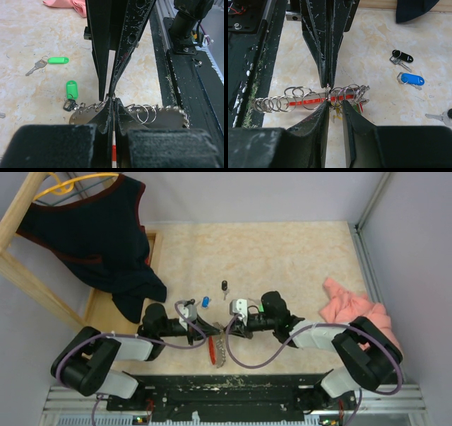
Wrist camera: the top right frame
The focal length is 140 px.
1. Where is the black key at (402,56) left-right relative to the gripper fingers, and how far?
140 millimeters to the right.
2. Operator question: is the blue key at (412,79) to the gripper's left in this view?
No.
